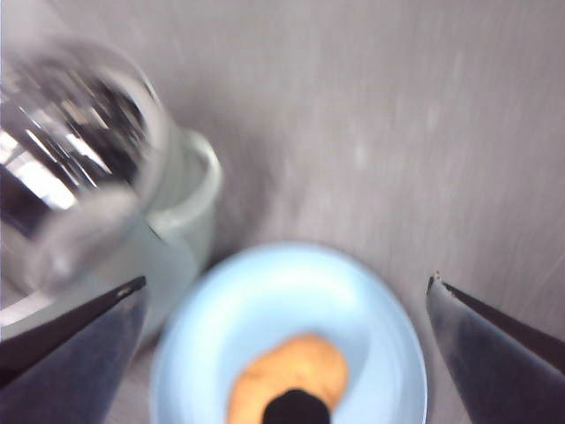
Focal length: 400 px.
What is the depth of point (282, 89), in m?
0.464
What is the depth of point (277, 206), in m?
0.387
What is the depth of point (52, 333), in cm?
8.9
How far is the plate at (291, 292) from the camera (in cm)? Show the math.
True span ~ 19.2 cm
Edge pixels: (164, 333), (416, 333)
Apparent span = 416 - 164 = 252 px
Distance = focal length * true span / apparent span = 400 * 19.2 / 252 = 30.5 cm
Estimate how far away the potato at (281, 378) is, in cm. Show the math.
True span ~ 7.7 cm
Edge pixels: (232, 389), (346, 366)
Apparent span = sqrt((346 - 232)**2 + (389 - 366)**2) = 116 px
Distance = focal length * true span / apparent span = 400 * 7.7 / 116 = 26.6 cm
